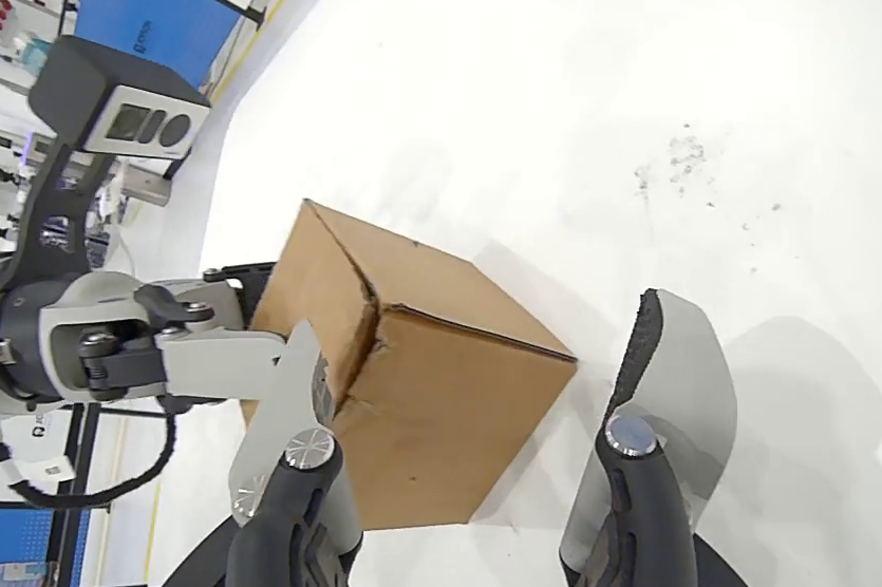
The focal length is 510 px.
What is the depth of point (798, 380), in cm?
12.1
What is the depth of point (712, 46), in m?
0.157
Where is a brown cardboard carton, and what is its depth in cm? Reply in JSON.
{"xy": [441, 377], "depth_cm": 14.9}
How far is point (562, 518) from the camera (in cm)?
16.5
